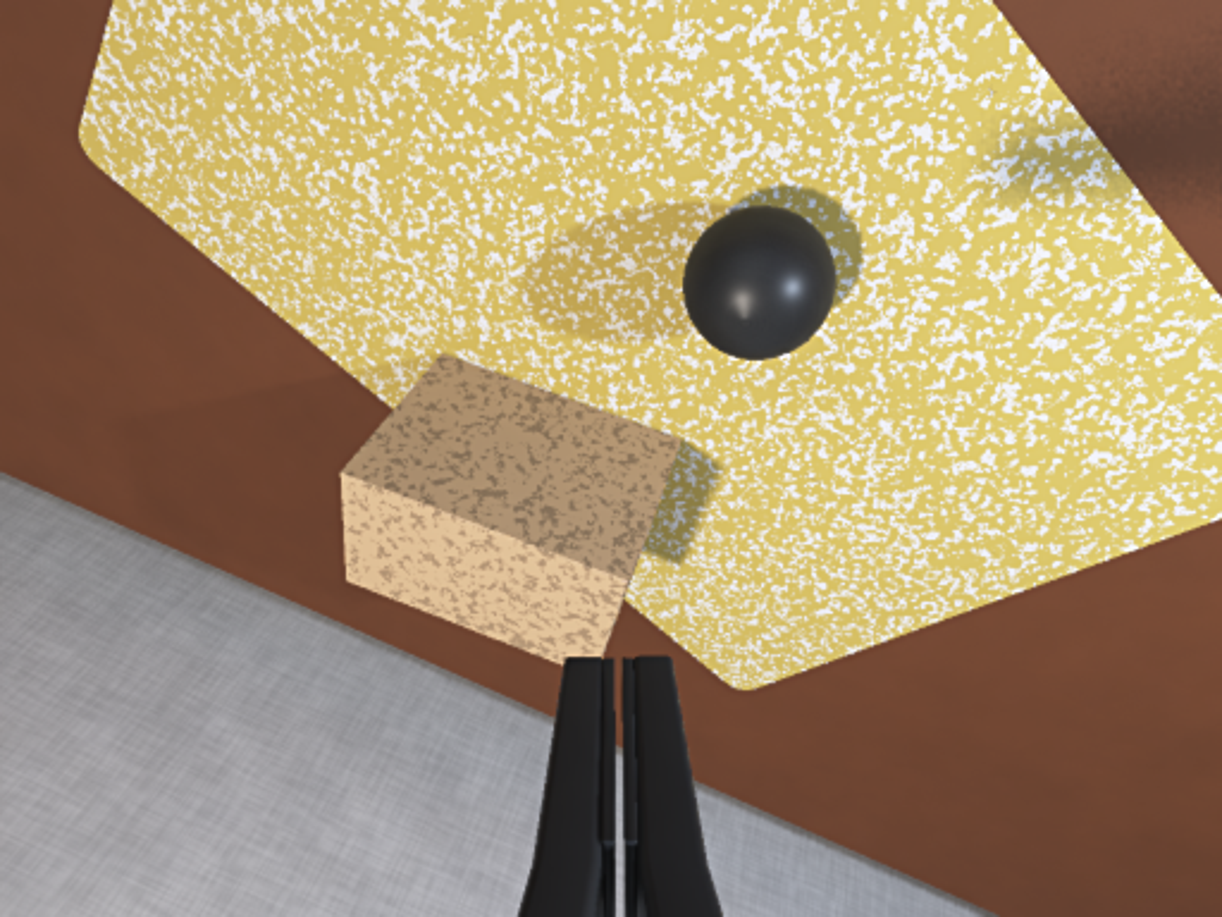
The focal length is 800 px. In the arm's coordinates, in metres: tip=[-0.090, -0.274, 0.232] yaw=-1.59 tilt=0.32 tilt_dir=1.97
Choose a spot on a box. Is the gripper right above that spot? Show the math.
Box: pixel (504, 509)
Going straight down, the gripper lands at: (808, 139)
Gap right in the image ≈ -0.097 m
Gap up in the image ≈ -0.136 m
Image right, in the arm's axes = (cos(yaw), sin(yaw)) = (cos(-1.59), sin(-1.59)) = (-0.019, -1.000)
Image up, in the arm's axes = (-sin(yaw), cos(yaw)) = (1.000, -0.019)
Move = gap right × image right + gap up × image up = -0.097 × (-0.019, -1.000) + (-0.136) × (1.000, -0.019) = (-0.134, 0.100) m
New position = tip + move = (-0.090, -0.274) + (-0.134, 0.100) = (-0.224, -0.174) m
Length of the move = √((-0.134)² + 0.100²) = 0.167 m
Lined up (within 0.02 m)? 0.167 ≥ 0.02, so no
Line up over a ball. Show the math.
Ball: pixel (760, 282)
Going straight down, the gripper lands at: (808, 139)
Gap right in the image ≈ -0.005 m
Gap up in the image ≈ -0.032 m
Image right, in the arm's axes = (cos(yaw), sin(yaw)) = (cos(-1.59), sin(-1.59)) = (-0.019, -1.000)
Image up, in the arm's axes = (-sin(yaw), cos(yaw)) = (1.000, -0.019)
Move = gap right × image right + gap up × image up = -0.005 × (-0.019, -1.000) + (-0.032) × (1.000, -0.019) = (-0.032, 0.006) m
New position = tip + move = (-0.090, -0.274) + (-0.032, 0.006) = (-0.122, -0.268) m
Length of the move = √((-0.032)² + 0.006²) = 0.033 m
Lined up before moving (within 0.02 m)? 0.033 ≥ 0.02, so no
